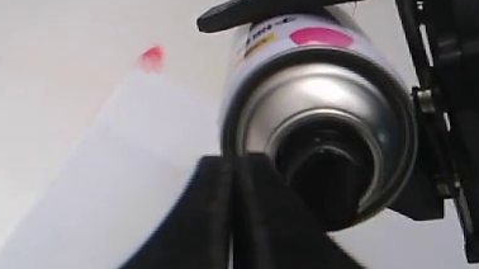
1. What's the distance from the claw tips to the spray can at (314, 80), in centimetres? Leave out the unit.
5
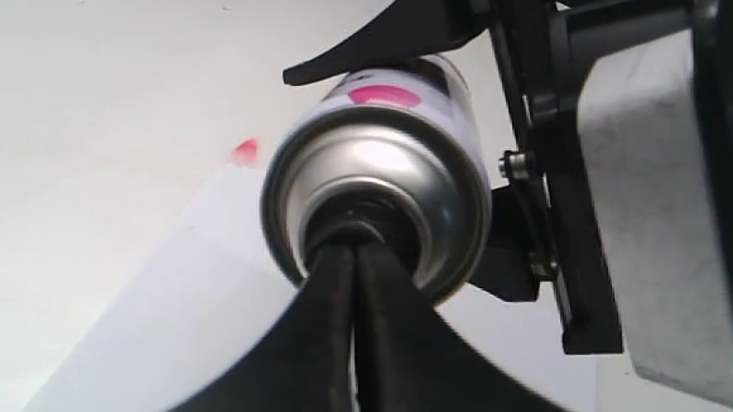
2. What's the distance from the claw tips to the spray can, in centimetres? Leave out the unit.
3
